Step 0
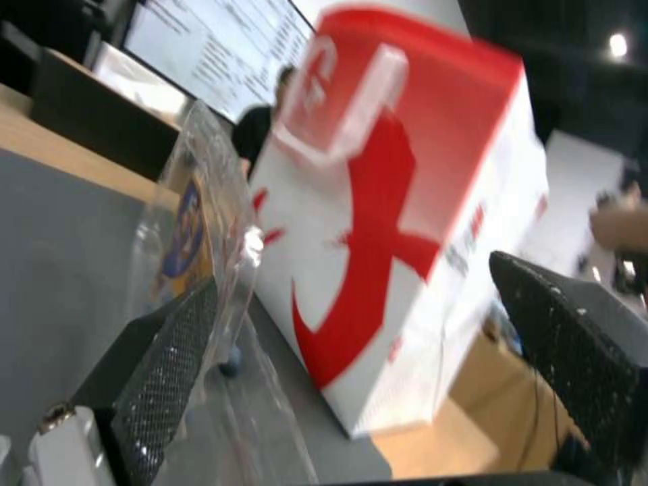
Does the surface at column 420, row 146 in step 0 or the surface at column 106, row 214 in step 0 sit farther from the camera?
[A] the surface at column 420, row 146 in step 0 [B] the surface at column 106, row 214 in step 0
[B]

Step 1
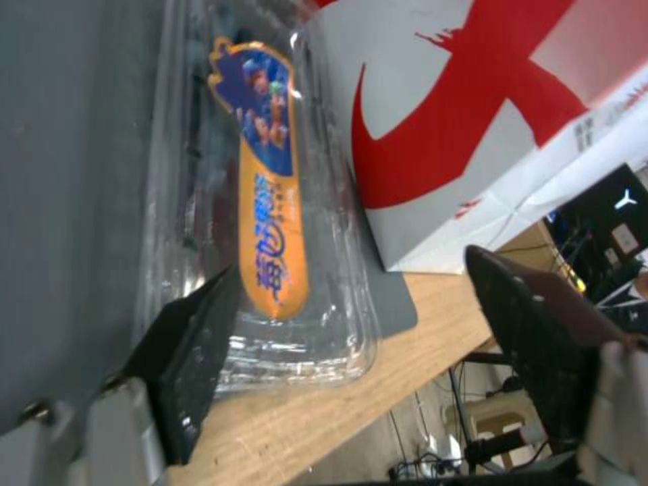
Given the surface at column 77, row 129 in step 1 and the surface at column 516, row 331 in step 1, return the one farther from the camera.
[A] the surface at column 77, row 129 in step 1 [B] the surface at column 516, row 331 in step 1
[A]

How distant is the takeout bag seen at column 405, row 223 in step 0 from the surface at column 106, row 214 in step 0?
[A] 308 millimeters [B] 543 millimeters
[A]

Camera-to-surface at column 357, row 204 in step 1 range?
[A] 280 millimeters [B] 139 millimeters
[A]

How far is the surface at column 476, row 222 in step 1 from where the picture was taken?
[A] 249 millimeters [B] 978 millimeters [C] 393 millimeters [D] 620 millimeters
[A]

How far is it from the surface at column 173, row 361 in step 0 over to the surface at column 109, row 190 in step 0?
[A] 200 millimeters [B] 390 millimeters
[B]

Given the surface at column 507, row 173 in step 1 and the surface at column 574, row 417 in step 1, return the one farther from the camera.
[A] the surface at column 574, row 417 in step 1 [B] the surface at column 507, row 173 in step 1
[B]

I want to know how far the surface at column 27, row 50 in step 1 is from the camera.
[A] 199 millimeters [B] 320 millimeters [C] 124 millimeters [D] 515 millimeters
[C]

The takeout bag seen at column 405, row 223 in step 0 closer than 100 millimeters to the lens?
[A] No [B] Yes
[A]

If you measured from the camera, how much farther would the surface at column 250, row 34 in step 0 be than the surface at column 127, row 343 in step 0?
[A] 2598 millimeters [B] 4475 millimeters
[A]

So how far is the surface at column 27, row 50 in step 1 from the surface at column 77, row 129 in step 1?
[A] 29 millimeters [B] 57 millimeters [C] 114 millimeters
[A]

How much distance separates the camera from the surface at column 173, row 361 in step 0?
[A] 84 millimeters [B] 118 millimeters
[A]

